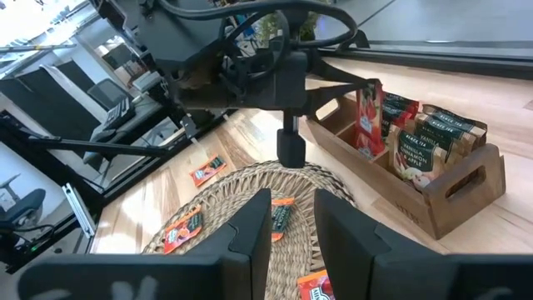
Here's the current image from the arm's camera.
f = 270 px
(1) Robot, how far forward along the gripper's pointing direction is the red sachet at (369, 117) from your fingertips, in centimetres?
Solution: 21.3 cm
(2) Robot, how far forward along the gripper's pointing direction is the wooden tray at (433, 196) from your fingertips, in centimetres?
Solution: 9.7 cm
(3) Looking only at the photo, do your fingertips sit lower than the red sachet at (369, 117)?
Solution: yes
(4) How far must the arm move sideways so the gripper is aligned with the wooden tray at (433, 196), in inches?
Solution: 4.9 in right
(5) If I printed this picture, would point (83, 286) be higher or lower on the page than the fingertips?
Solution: lower
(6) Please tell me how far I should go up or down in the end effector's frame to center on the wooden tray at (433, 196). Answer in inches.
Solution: 2.2 in down
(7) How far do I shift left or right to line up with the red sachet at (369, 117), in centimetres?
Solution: 10.8 cm right
